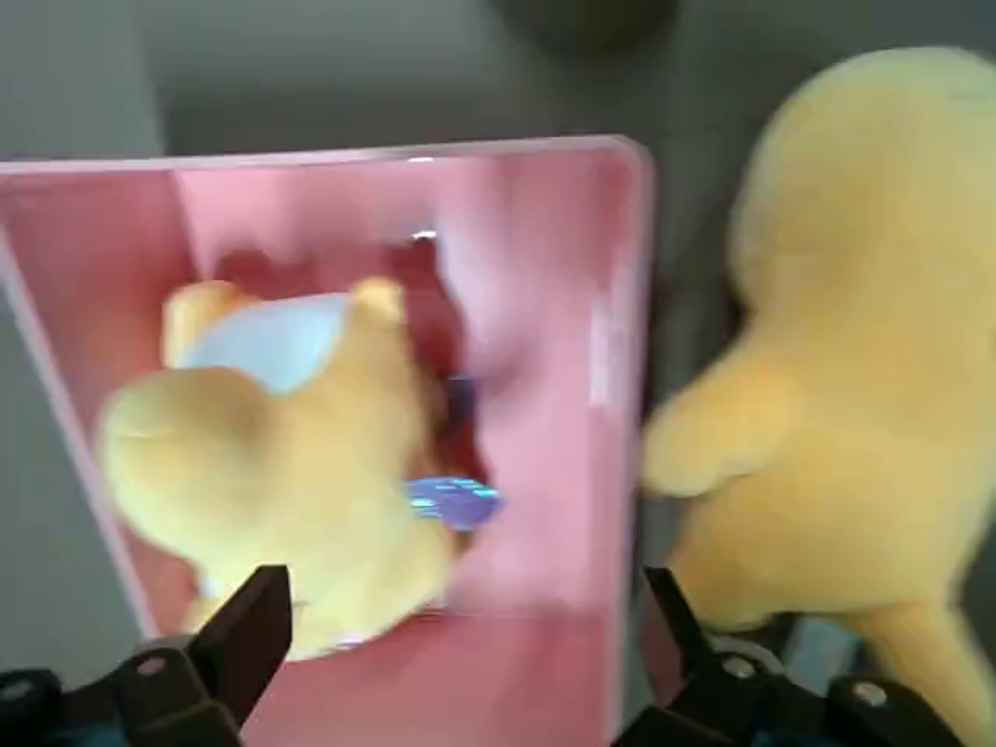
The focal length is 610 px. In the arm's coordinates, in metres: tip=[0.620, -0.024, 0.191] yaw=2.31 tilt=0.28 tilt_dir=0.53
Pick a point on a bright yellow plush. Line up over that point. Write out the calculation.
Bright yellow plush: pixel (237, 475)
Spot straight below the gripper: (512, 338)
Gap right in the image ≈ -0.078 m
Gap up in the image ≈ 0.006 m (measured in the arm's xy plane; from this camera angle, the point appears below the landing spot)
Image right, in the arm's axes = (cos(yaw), sin(yaw)) = (cos(2.31), sin(2.31)) = (-0.674, 0.739)
Image up, in the arm's axes = (-sin(yaw), cos(yaw)) = (-0.739, -0.674)
Move = gap right · image right + gap up · image up = -0.078 · (-0.674, 0.739) + 0.006 · (-0.739, -0.674) = (0.048, -0.062) m
Target = tip + move = (0.620, -0.024) + (0.048, -0.062) = (0.668, -0.086) m
Length of the move = √(0.048² + (-0.062)²) = 0.078 m
Lined up already (within 0.02 m)? 0.078 ≥ 0.02, so no
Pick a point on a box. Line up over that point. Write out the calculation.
Box: pixel (540, 221)
Spot straight below the gripper: (512, 338)
Gap right in the image ≈ 0.015 m
Gap up in the image ≈ 0.062 m
Image right, in the arm's axes = (cos(yaw), sin(yaw)) = (cos(2.31), sin(2.31)) = (-0.674, 0.739)
Image up, in the arm's axes = (-sin(yaw), cos(yaw)) = (-0.739, -0.674)
Move = gap right · image right + gap up · image up = 0.015 · (-0.674, 0.739) + 0.062 · (-0.739, -0.674) = (-0.056, -0.031) m
Target = tip + move = (0.620, -0.024) + (-0.056, -0.031) = (0.564, -0.055) m
Length of the move = √((-0.056)² + (-0.031)²) = 0.064 m
Lined up already (within 0.02 m)? 0.064 ≥ 0.02, so no
